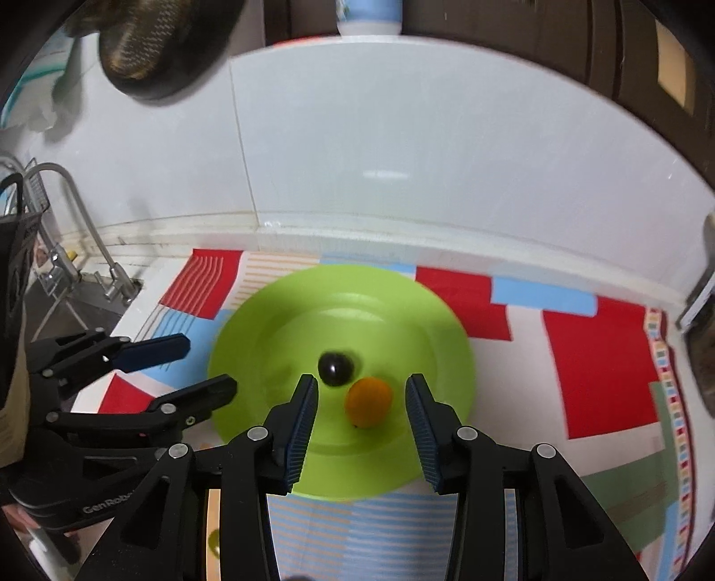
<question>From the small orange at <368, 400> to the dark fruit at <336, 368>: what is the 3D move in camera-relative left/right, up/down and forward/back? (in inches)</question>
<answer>0.9 inches to the left / 0.7 inches up / 0.9 inches forward.</answer>
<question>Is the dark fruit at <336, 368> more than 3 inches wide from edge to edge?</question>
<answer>Nope.</answer>
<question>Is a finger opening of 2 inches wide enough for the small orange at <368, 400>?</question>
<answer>Yep.</answer>
